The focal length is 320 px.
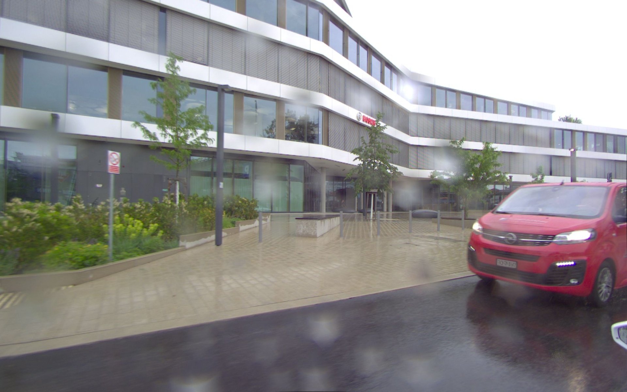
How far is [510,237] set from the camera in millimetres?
5362

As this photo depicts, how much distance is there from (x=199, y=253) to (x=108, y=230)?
2.38 m

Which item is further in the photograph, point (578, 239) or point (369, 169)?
point (369, 169)

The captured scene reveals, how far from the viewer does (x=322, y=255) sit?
780 cm

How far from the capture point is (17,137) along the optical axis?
18.2m

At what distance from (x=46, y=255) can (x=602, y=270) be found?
922 cm

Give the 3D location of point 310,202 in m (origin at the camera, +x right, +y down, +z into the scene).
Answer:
(-0.52, 0.35, 32.61)

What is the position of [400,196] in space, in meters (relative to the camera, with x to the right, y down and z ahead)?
(14.05, -0.30, 53.37)

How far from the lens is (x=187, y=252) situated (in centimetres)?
870

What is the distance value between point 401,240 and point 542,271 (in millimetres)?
5519

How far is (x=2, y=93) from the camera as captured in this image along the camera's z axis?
679 inches

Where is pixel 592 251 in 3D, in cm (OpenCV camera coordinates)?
(391, 72, 454)

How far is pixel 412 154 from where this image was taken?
43721 millimetres

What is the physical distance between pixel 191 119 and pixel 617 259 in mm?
12645

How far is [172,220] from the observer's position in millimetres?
10115

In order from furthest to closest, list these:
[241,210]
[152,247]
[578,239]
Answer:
[241,210], [152,247], [578,239]

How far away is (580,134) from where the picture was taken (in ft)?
176

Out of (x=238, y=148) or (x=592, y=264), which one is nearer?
(x=592, y=264)

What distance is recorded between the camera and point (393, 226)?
49.0ft

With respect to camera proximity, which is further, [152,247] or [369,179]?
[369,179]

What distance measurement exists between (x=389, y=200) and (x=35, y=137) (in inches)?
1505

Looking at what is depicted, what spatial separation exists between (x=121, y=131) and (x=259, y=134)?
351 inches

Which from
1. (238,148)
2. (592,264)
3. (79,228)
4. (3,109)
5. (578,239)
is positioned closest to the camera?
(592,264)
